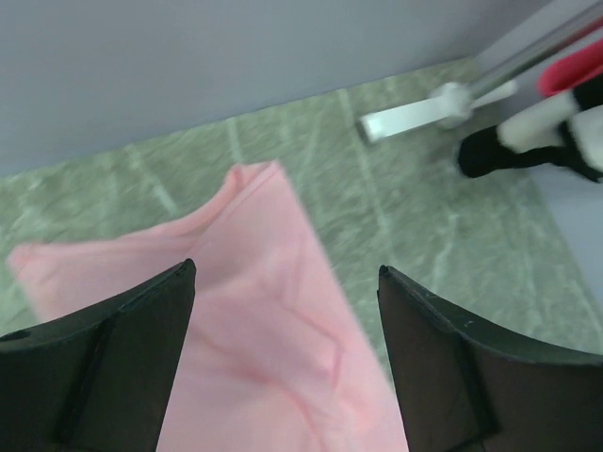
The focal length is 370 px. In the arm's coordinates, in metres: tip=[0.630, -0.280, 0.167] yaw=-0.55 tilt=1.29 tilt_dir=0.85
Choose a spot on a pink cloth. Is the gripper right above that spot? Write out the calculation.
Pink cloth: at (279, 374)
Going straight down, the gripper lands at: (190, 312)
Offset right in the picture ≈ 0.075 m
Offset up in the picture ≈ -0.041 m
Picture right, in the arm's axes = (cos(yaw), sin(yaw)) = (cos(-0.55), sin(-0.55)) = (0.853, -0.523)
Picture up, in the arm's axes = (-sin(yaw), cos(yaw)) = (0.523, 0.853)
Move = offset right × picture right + offset up × picture up = 0.075 × (0.853, -0.523) + (-0.041) × (0.523, 0.853) = (0.043, -0.074) m
Goal = tip + move = (0.630, -0.280) + (0.043, -0.074) = (0.673, -0.354) m
Distance to move = √(0.043² + (-0.074)²) = 0.086 m
Lined up (within 0.02 m)? 0.086 ≥ 0.02, so no
